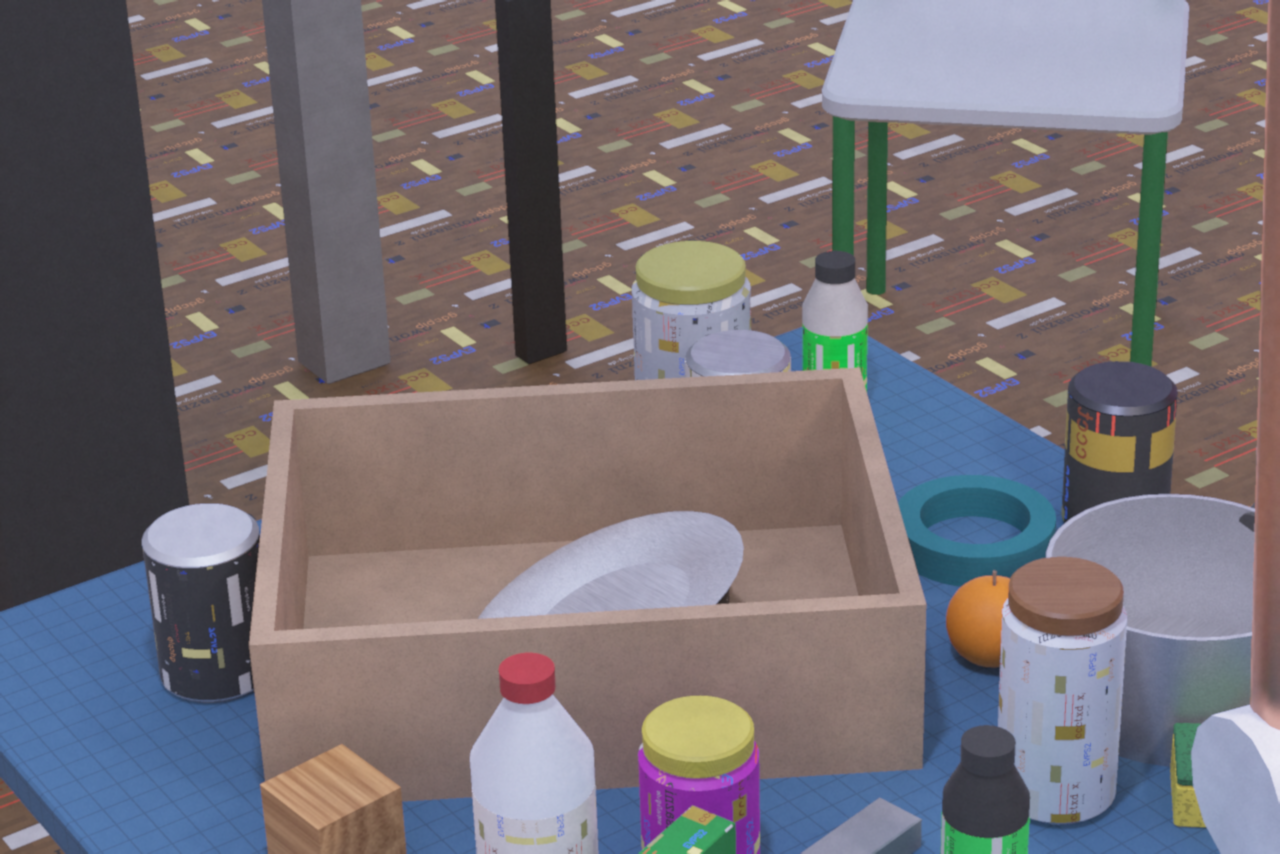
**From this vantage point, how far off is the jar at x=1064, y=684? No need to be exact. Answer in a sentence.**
The estimated depth of the jar at x=1064, y=684 from the camera is 1.6 m.

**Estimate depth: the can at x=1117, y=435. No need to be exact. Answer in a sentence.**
The z-distance from the camera to the can at x=1117, y=435 is 1.9 m.

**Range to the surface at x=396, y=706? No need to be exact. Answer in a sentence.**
The range from the camera to the surface at x=396, y=706 is 1.7 m.

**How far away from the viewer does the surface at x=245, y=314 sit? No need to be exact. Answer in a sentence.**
From where the picture was taken, the surface at x=245, y=314 is about 4.0 m away.

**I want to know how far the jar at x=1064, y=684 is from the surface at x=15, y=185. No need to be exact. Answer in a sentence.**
Going straight from the jar at x=1064, y=684 to the surface at x=15, y=185 covers 1.7 m.

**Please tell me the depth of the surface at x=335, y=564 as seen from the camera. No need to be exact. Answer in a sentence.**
Along the camera's viewing axis, the surface at x=335, y=564 is 1.9 m out.

